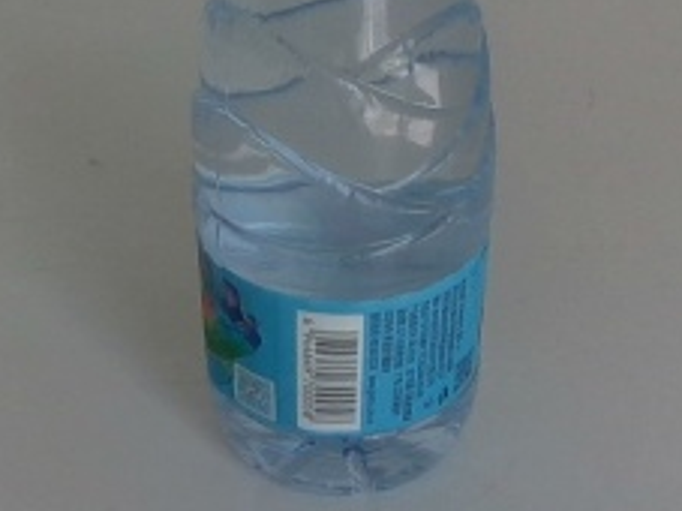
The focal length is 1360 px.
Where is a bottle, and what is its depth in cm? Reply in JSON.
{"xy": [344, 115], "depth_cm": 25.9}
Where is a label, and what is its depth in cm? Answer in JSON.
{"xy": [331, 368], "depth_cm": 28.8}
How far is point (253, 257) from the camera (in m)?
0.280
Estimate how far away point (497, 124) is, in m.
0.461
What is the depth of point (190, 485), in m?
0.326
